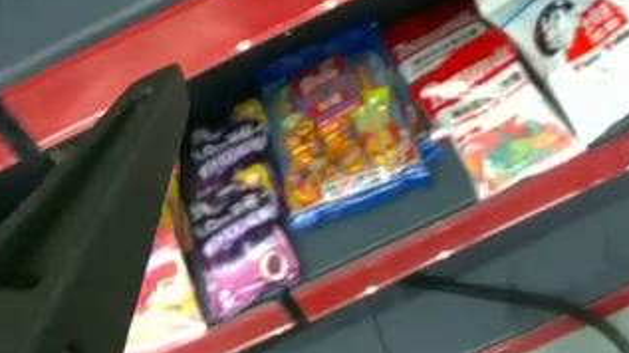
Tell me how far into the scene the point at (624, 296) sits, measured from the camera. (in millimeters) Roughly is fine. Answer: 986
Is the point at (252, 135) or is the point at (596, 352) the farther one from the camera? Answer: point at (596, 352)
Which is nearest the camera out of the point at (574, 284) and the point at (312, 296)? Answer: point at (312, 296)
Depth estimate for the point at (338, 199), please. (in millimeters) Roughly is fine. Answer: 724
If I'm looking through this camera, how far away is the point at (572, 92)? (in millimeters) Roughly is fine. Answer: 678
